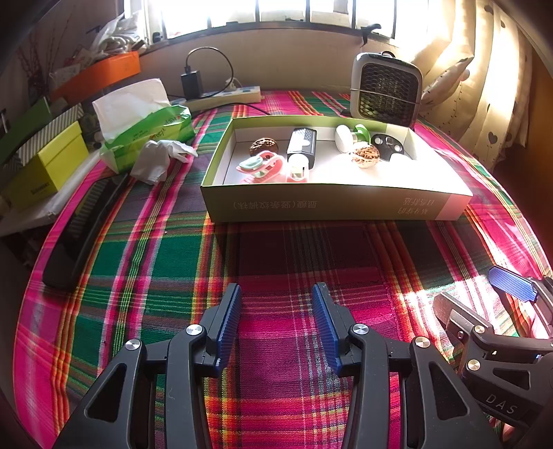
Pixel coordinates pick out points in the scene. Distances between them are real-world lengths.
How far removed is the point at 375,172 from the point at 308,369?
0.645 ft

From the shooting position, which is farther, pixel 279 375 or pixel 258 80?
pixel 258 80

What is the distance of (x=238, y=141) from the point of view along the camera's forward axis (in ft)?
0.818

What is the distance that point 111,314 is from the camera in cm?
11.4

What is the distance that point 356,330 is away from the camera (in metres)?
0.075

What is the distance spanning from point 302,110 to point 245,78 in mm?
285

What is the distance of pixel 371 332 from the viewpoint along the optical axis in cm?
7.3

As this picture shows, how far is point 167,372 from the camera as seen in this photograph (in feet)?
0.173

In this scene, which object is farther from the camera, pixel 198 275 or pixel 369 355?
pixel 198 275

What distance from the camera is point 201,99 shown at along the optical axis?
1.211 ft

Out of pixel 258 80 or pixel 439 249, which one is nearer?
pixel 439 249

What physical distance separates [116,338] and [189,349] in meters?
0.091

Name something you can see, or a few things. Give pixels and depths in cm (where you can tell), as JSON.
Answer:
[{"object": "black comb", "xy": [83, 228]}, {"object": "green tissue pack", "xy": [145, 128], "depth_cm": 23.3}, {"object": "small fan heater", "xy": [385, 90], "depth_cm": 23.7}, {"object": "shallow green cardboard box", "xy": [325, 204], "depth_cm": 14.7}, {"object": "pink clip", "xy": [263, 168], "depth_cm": 17.7}, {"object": "power strip", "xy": [225, 97], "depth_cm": 37.0}]

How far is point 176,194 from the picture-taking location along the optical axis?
0.192 m

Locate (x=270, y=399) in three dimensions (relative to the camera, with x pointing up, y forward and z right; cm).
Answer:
(-8.5, 8.6, -0.3)

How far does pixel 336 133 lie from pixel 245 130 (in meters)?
0.110

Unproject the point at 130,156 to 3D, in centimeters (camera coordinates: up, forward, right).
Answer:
(10.0, 21.1, -18.4)

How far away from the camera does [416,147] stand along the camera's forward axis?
0.215 meters
